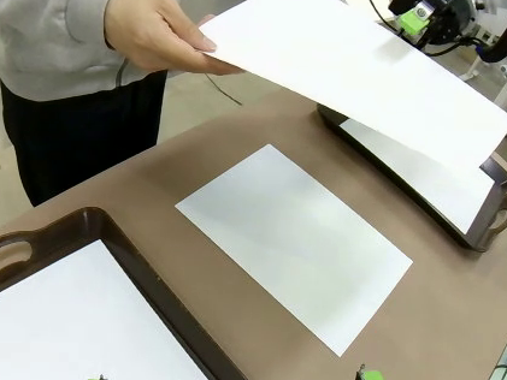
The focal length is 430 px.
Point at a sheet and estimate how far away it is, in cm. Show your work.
Position in the image: (286, 229)
Endpoints: (225, 172), (376, 310)
Size in pixels = sqrt((376 - 225)**2 + (310 - 172)**2) = 205 px
True size ~ 29.5 cm
Depth = focal length * true size / size in pixels = 430 * 29.5 / 205 = 61.9 cm
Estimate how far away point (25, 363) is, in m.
0.434
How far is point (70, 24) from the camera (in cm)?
42.2
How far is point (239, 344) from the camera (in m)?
0.501
